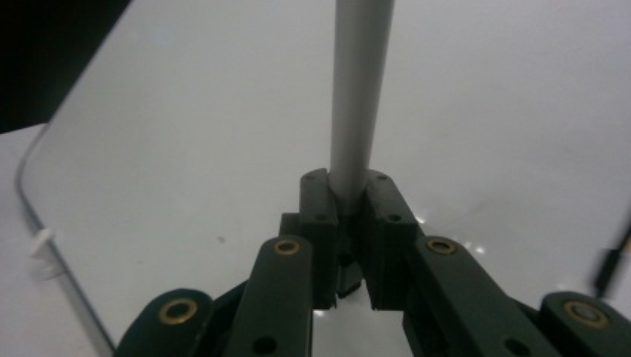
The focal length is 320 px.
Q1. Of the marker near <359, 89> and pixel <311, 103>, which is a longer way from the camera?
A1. pixel <311, 103>

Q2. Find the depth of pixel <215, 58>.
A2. about 22.2 cm

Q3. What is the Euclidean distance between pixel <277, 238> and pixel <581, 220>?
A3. about 9.7 cm

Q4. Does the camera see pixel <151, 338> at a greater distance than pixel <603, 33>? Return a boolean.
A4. false

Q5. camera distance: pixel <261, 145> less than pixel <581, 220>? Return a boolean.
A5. false

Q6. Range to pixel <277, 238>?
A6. about 7.6 cm

